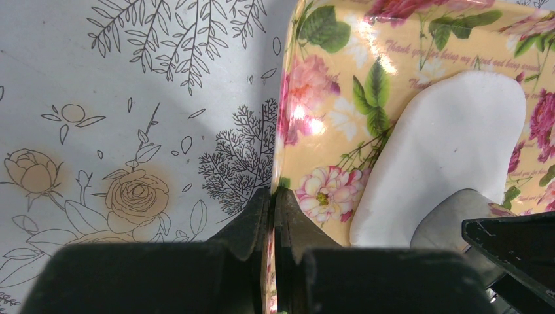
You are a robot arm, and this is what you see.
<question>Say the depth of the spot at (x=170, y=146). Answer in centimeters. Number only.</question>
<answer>12.6</answer>
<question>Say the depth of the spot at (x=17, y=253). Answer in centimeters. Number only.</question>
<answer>12.2</answer>
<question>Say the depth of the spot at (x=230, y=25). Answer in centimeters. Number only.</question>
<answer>11.5</answer>
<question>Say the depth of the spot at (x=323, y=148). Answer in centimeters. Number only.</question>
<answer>14.8</answer>
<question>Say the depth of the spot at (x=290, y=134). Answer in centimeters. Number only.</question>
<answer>13.9</answer>
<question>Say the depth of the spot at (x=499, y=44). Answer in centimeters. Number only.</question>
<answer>16.1</answer>
